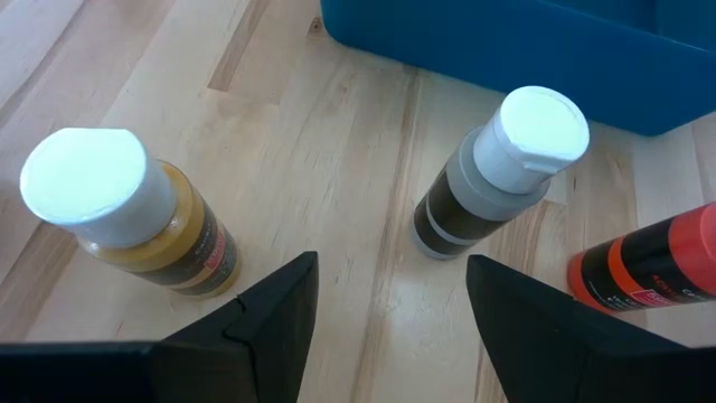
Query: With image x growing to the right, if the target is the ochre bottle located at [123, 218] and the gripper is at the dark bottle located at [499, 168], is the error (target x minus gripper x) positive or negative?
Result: negative
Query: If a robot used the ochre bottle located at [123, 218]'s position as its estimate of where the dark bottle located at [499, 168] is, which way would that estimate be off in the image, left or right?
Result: left
